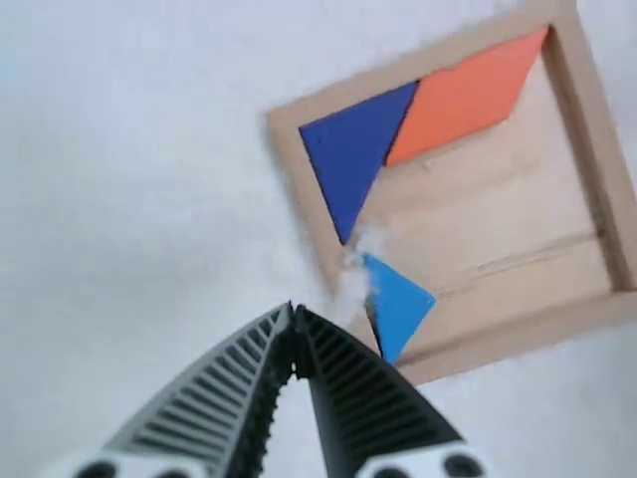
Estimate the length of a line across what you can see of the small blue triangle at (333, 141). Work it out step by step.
True size ≈ 3.2 cm
Endpoints: (302, 127), (382, 164)
Apparent size = √((382 - 302)² + (164 - 127)²) = 88 px
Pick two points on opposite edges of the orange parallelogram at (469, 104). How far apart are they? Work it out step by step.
True size ≈ 2.3 cm
Endpoints: (454, 67), (480, 128)
Apparent size = √((480 - 454)² + (128 - 67)²) = 66 px
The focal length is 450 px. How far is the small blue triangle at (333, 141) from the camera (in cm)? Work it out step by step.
Distance = focal length · true size / apparent size = 450 · 3.2 / 88 = 16.4 cm
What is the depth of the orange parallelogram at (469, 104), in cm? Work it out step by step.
Distance = focal length · true size / apparent size = 450 · 2.3 / 66 = 15.7 cm
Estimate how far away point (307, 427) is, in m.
0.189
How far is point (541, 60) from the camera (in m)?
0.160
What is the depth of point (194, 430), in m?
0.085
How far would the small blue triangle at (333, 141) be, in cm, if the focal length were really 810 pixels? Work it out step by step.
Distance = focal length · true size / apparent size = 810 · 3.2 / 88 = 29.5 cm
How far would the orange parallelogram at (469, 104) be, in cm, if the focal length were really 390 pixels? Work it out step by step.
Distance = focal length · true size / apparent size = 390 · 2.3 / 66 = 13.6 cm
